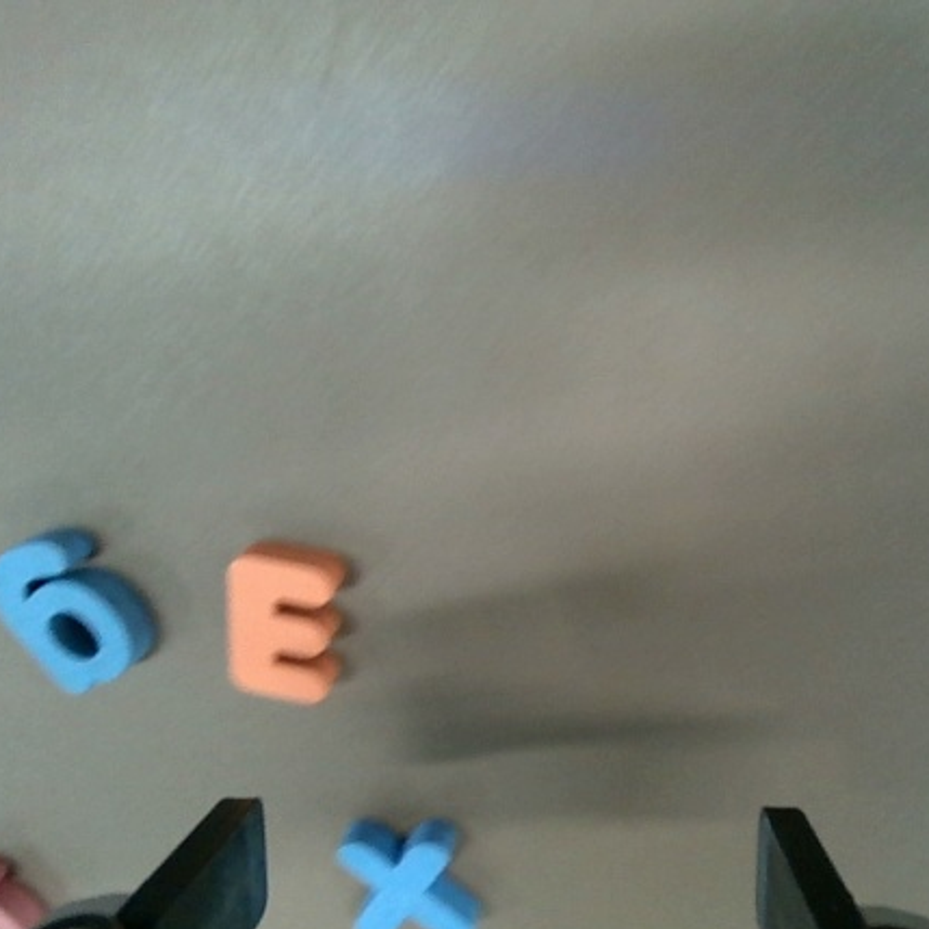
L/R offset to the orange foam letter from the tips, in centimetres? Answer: With respect to the gripper tips, the lateral displacement of the orange foam letter is 4.4 cm to the left.
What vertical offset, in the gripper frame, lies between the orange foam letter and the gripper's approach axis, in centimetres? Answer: Relative to where the jaws point in the wrist view, the orange foam letter is 5.1 cm up.
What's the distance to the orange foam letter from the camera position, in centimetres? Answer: The image puts the orange foam letter at a depth of 16.1 cm.
